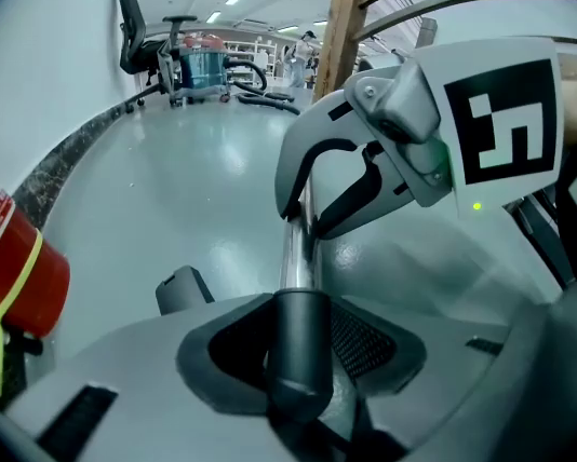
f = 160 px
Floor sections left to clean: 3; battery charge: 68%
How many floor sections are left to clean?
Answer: There are 3 floor sections left to clean.
which of the wand near x=297, y=253 and the point at x=345, y=116 does the camera see from farther away
Answer: the wand near x=297, y=253
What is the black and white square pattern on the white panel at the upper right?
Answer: A fiducial marker
The point at x=239, y=194 and the point at x=259, y=113: distance? (in centimetres)
Answer: 63.0 cm
How far are the point at x=424, y=248 and the wand near x=297, y=253 from each other? (in centimetres)
Answer: 23.2 cm
Which object lies further away from the lens, the point at x=424, y=248 or the point at x=174, y=259?
Answer: the point at x=424, y=248
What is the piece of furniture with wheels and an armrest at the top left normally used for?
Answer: It is normally used for sitting on, such as at a desk.
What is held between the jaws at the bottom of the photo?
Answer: The jaws are holding the black end of a shiny metal tube.
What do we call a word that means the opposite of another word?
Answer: A word that means the opposite of another is called an antonym.
